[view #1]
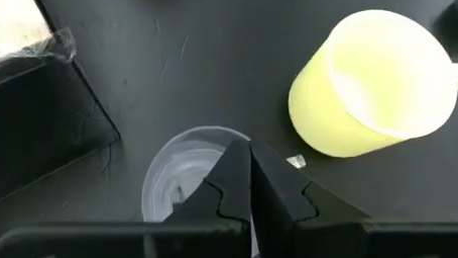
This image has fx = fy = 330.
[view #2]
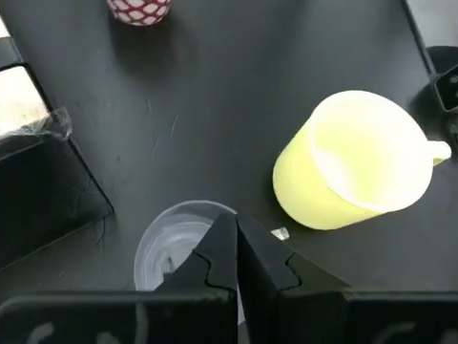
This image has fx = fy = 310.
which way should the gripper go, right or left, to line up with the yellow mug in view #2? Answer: right
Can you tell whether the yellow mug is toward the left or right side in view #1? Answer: right
